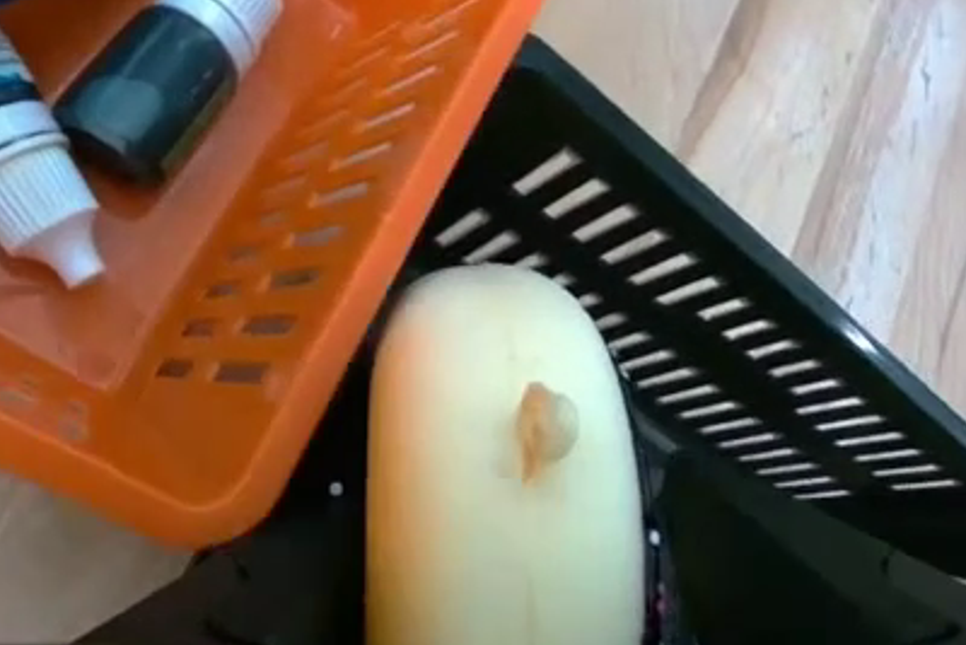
To line up with the small bottle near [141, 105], the gripper should sidestep left.
For the orange basket near [136, 390] to line up with the gripper, a person would need to move it in this view to the right.
Considering only the image's vertical axis, the way the orange basket near [136, 390] lies from the small bottle is down.
